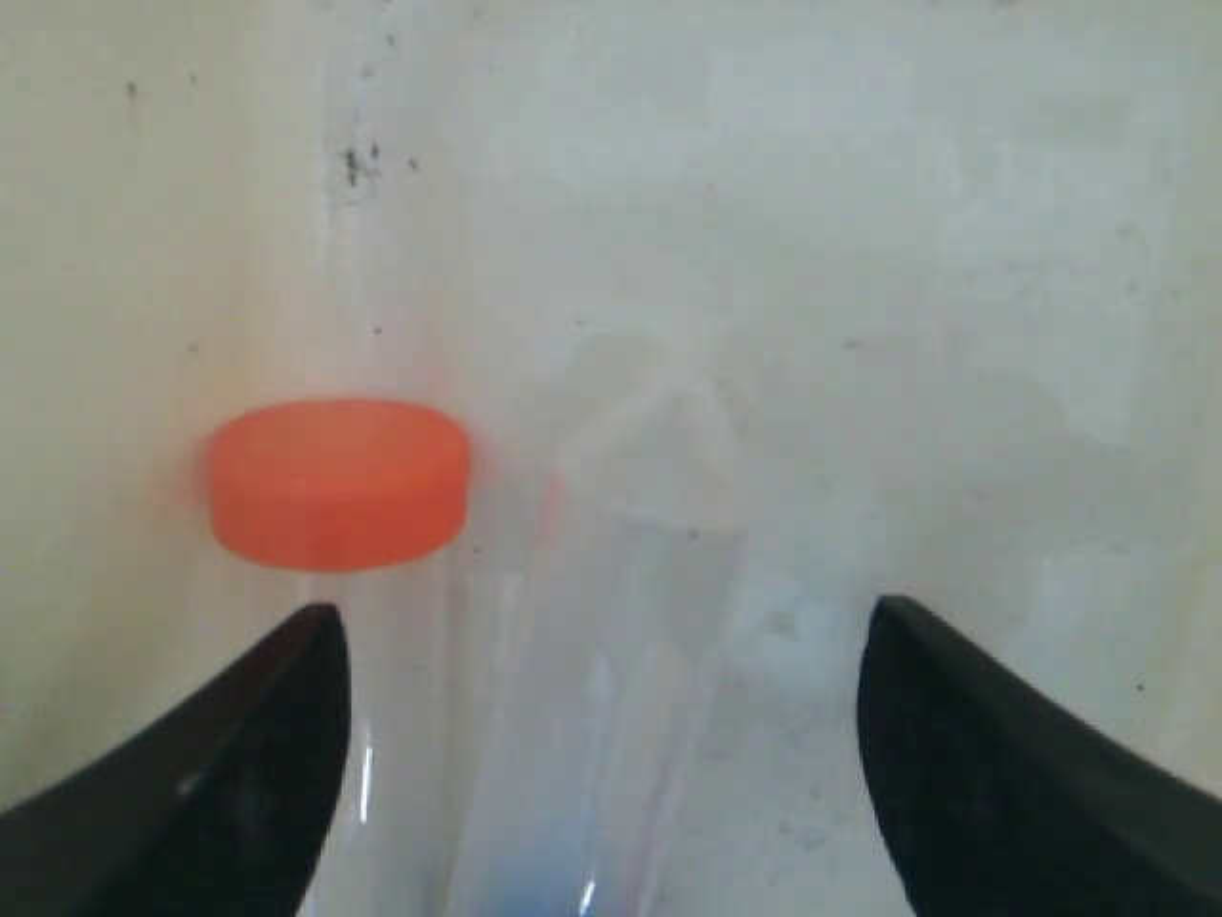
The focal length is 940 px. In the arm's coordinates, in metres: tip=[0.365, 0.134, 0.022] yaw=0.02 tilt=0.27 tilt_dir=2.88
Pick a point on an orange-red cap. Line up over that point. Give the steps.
Orange-red cap: at (337, 480)
Where the gripper would land: (636, 597)
Offset right in the picture ≈ -0.035 m
Offset up in the picture ≈ 0.022 m
Picture right, in the arm's axes = (cos(yaw), sin(yaw)) = (cos(0.02), sin(0.02)) = (1.000, 0.020)
Picture up, in the arm's axes = (-sin(yaw), cos(yaw)) = (-0.020, 1.000)
Move = offset right × picture right + offset up × picture up = -0.035 × (1.000, 0.020) + 0.022 × (-0.020, 1.000) = (-0.035, 0.021) m
Goal = tip + move = (0.365, 0.134) + (-0.035, 0.021) = (0.330, 0.155) m
Length of the move = √((-0.035)² + 0.021²) = 0.041 m
Lined up to begin with (within 0.02 m)? 0.041 ≥ 0.02, so no
